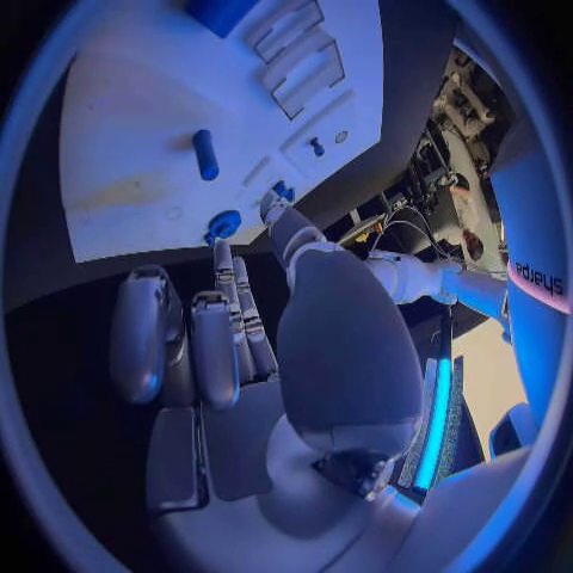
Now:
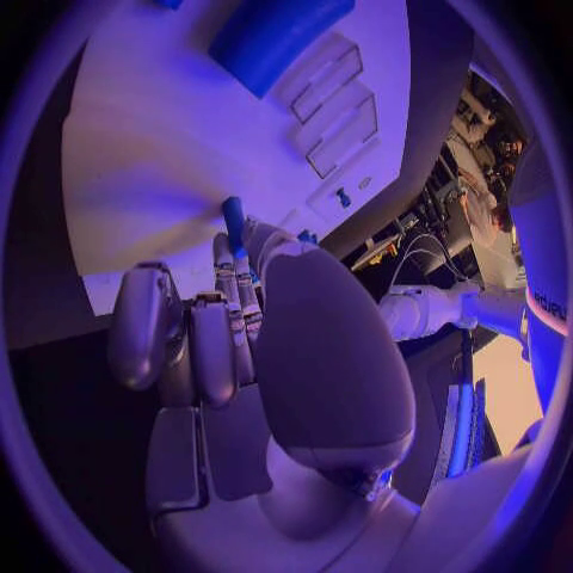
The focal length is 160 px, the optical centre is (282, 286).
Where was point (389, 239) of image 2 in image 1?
[376, 217]
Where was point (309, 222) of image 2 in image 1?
[285, 173]
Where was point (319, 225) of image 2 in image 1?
[296, 177]
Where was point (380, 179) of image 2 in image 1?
[359, 139]
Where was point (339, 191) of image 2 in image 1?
[313, 141]
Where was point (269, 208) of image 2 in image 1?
[242, 151]
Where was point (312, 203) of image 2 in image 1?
[285, 151]
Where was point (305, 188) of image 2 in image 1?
[277, 133]
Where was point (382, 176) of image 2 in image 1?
[361, 135]
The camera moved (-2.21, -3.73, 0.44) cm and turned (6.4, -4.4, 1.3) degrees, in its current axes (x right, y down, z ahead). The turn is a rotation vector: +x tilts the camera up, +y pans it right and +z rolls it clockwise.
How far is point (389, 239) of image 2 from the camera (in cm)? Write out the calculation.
Same point in image 1: (376, 217)
Lens distortion: too large to triangulate
Depth by eye ≈ 129.0 cm
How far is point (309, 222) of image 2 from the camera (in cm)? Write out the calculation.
Same point in image 1: (285, 173)
Lens distortion: too large to triangulate
Depth by eye ≈ 24.1 cm
